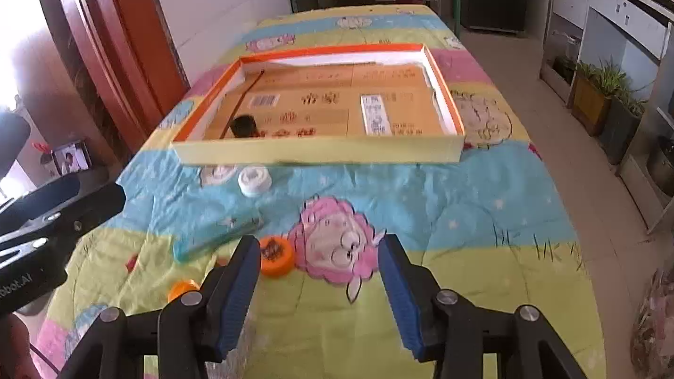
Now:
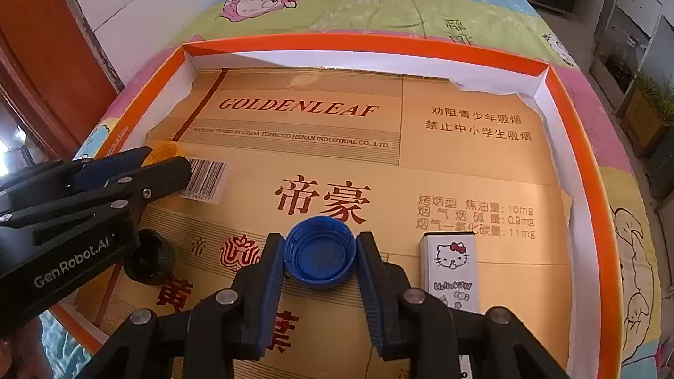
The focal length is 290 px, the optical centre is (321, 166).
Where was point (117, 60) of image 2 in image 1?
[187, 70]
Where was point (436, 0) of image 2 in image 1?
[376, 31]
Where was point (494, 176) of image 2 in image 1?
[393, 87]
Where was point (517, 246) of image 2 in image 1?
[405, 103]
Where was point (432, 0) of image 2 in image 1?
[373, 31]
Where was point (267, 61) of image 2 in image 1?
[285, 63]
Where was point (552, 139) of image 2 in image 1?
[427, 73]
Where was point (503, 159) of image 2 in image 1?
[398, 82]
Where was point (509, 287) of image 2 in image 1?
[402, 114]
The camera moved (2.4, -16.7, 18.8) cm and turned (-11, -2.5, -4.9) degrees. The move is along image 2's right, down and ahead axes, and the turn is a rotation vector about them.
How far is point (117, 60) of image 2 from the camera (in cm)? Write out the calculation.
In image 1: (187, 70)
Lens distortion: too large to triangulate
Depth ≈ 25.4 cm
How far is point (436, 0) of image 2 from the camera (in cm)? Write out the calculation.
In image 1: (376, 31)
Lens distortion: too large to triangulate
Depth ≈ 29.6 cm
